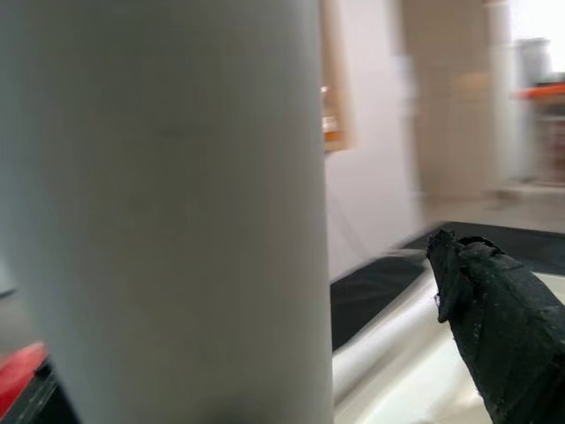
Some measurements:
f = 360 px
- More than 20 mm between the camera and the point at (130, 341)? Reply YES or NO.
= YES.
- how far away is the point at (128, 306) from the point at (68, 254)
In millimeters, please.
= 9
- camera to the point at (376, 401) longer than camera to the point at (442, 284)? Reply YES or NO.
= YES.
- Given the point at (516, 268) and the point at (128, 306), return the one farther from the camera.
= point at (516, 268)
- Tell me the distance from the viewpoint to the point at (68, 254). In millimeters, please.
= 41
- How far does the camera sit from the point at (518, 270) (millimeters)?
= 74
- Estimate the real-world distance between the point at (516, 268) and the point at (376, 401). In millimeters, please.
= 402
